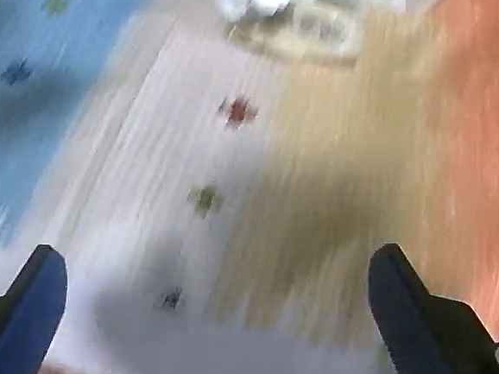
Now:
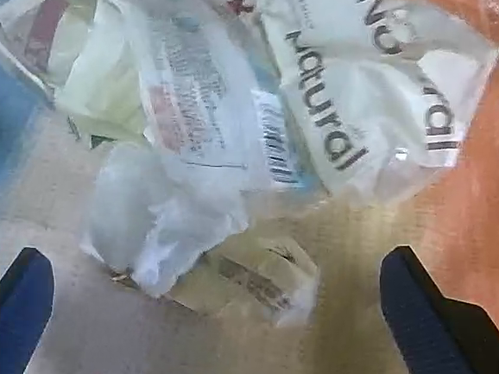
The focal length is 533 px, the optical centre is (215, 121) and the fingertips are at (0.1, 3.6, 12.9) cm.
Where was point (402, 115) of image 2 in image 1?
out of view
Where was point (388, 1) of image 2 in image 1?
out of view
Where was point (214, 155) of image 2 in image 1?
out of view
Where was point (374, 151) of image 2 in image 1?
out of view
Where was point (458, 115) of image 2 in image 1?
out of view
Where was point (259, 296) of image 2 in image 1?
[328, 39]
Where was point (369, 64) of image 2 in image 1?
out of view
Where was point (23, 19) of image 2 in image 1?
out of view
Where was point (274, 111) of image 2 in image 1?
out of view
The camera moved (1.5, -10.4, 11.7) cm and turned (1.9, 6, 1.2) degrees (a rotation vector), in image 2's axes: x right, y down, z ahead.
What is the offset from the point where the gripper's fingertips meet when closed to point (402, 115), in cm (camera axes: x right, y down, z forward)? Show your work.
Same point in image 1: out of view, so can't triangulate
Estimated depth ≈ 23.6 cm
Right of the camera ≈ 8.7 cm
Down from the camera ≈ -0.3 cm
From the fingertips = (right, down, depth) − fingertips = (8.7, -0.3, 23.6) − (0.1, 3.6, 12.9) = (8.6, -3.9, 10.7) cm
Is that point where the fingertips would close? no
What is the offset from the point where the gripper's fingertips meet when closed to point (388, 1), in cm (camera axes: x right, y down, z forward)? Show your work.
Same point in image 1: out of view, so can't triangulate
Estimated depth ≈ 21.9 cm
Right of the camera ≈ 7.5 cm
Down from the camera ≈ -5.2 cm
From the fingertips = (right, down, depth) − fingertips = (7.5, -5.2, 21.9) − (0.1, 3.6, 12.9) = (7.4, -8.8, 9.0) cm
Is that point where the fingertips would close? no
